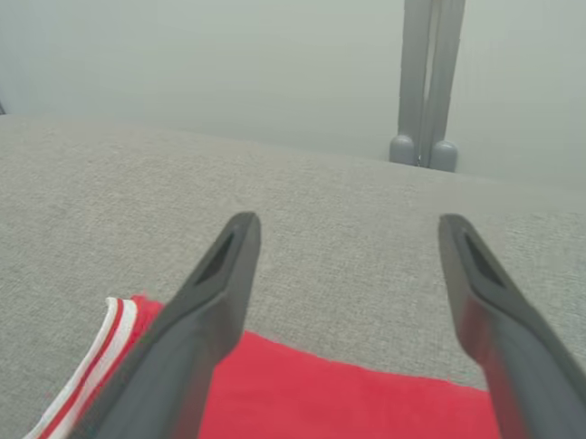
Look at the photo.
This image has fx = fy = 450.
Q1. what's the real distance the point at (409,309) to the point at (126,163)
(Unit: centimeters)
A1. 31.1cm

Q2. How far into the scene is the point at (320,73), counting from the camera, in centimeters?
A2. 69.4cm

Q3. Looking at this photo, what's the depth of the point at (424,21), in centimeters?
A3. 58.2cm

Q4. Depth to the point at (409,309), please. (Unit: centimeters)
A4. 28.4cm

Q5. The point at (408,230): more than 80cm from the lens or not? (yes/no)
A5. No

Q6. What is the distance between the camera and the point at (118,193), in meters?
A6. 0.409m

